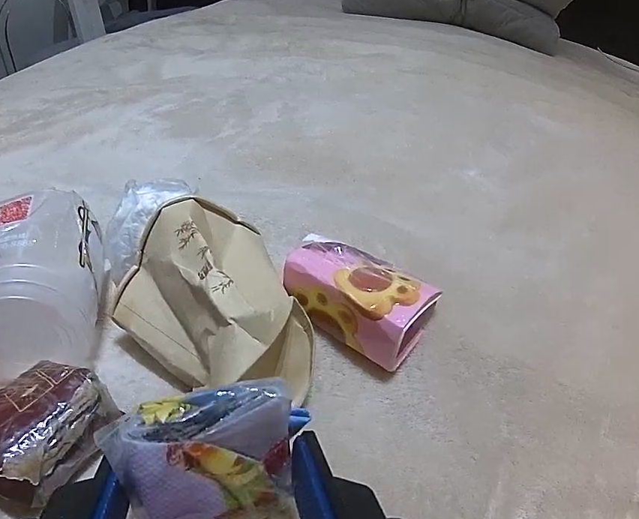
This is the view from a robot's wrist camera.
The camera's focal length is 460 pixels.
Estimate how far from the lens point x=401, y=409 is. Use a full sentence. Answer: The z-distance from the camera to point x=401, y=409 is 170 mm.
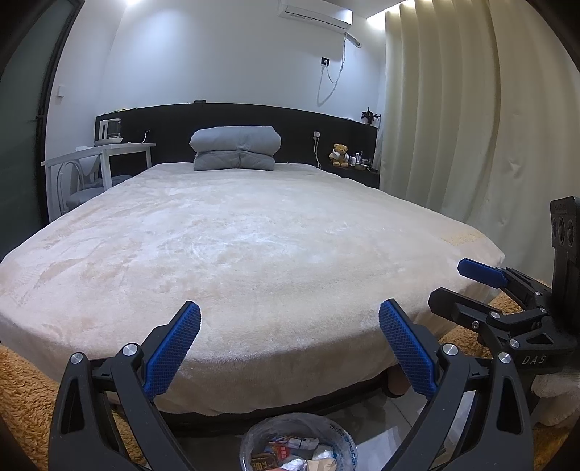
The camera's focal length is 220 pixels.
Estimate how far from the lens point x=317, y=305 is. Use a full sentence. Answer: The z-distance from the camera to point x=317, y=305 is 292 mm.
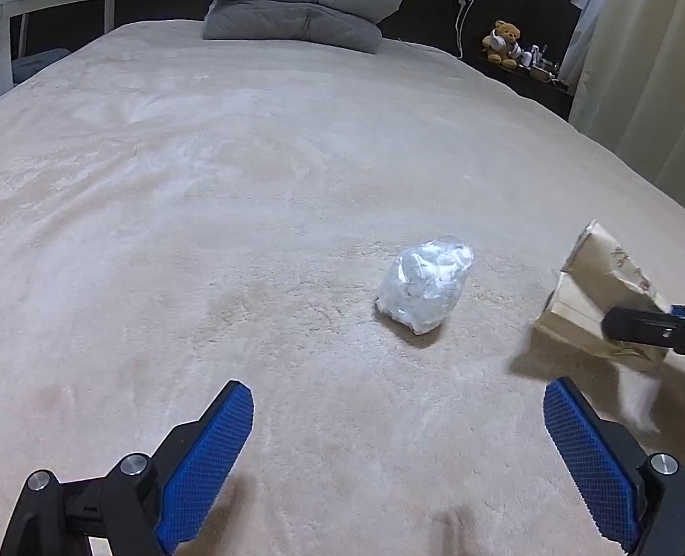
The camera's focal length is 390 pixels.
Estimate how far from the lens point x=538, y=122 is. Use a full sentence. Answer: The z-distance from the camera to point x=538, y=122 is 800 mm.
